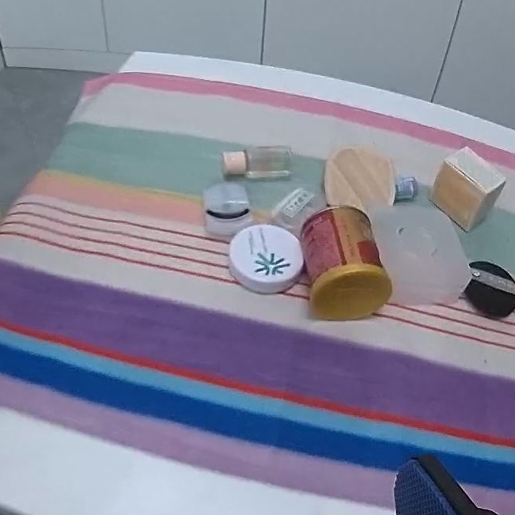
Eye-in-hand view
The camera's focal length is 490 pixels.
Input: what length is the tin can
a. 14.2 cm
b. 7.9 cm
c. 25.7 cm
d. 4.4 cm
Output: b. 7.9 cm
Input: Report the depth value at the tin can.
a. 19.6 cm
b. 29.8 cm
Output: b. 29.8 cm
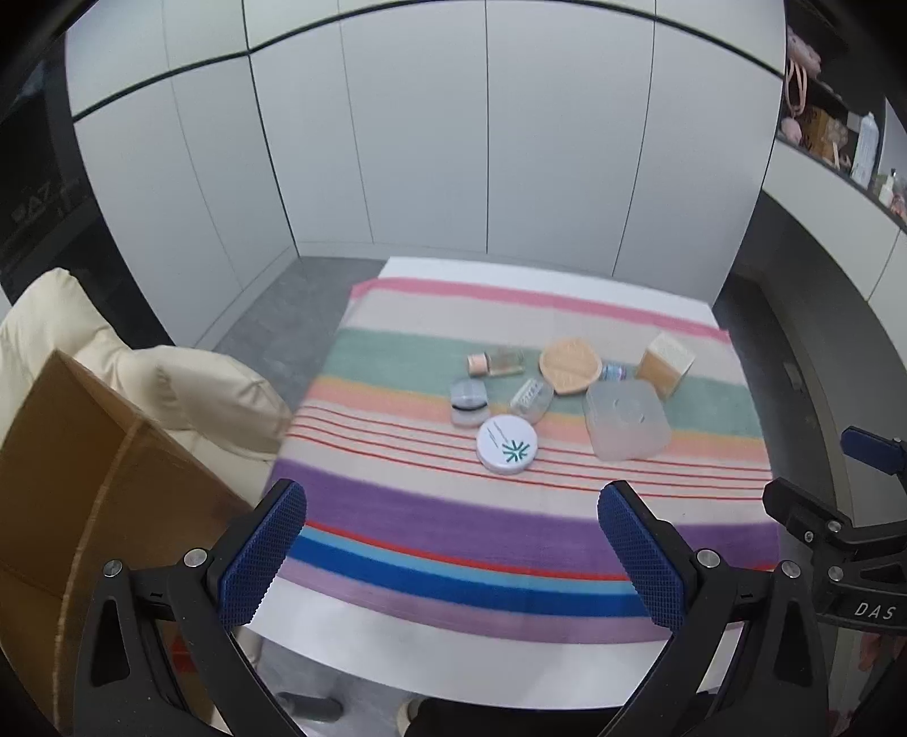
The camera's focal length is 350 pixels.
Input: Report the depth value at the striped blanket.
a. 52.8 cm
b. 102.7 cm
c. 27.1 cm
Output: c. 27.1 cm
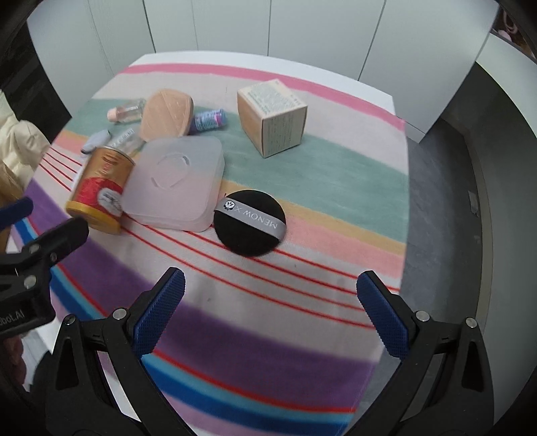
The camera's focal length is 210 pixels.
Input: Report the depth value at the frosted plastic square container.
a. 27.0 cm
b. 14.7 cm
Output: b. 14.7 cm
